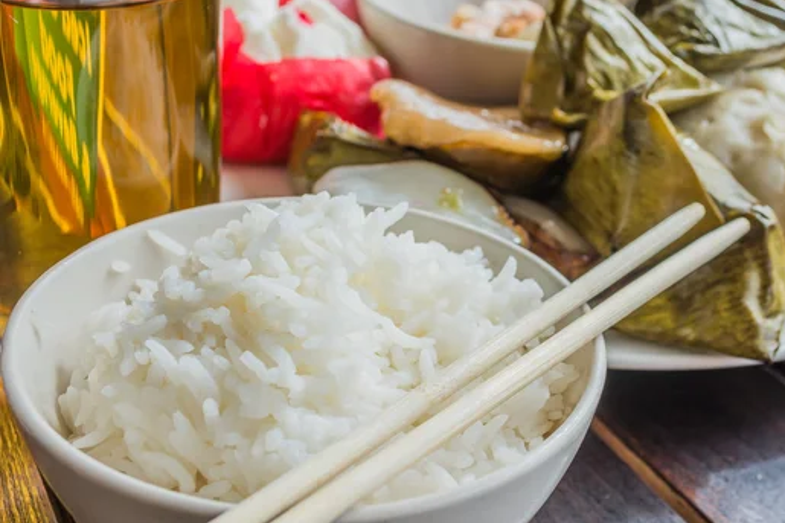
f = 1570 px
What's the length of the vector from the red plastic wrapper @ x=288, y=96 to the banana leaf wrapped food @ x=657, y=188? Use cm. Round it.
Answer:
13 centimeters
Depth to the food on plate @ x=301, y=354, please. Use cm. Round it.
Answer:
34 centimeters
camera to the banana leaf wrapped food @ x=657, y=188 distance pls
Use cm. Round it.
Answer:
44 centimeters
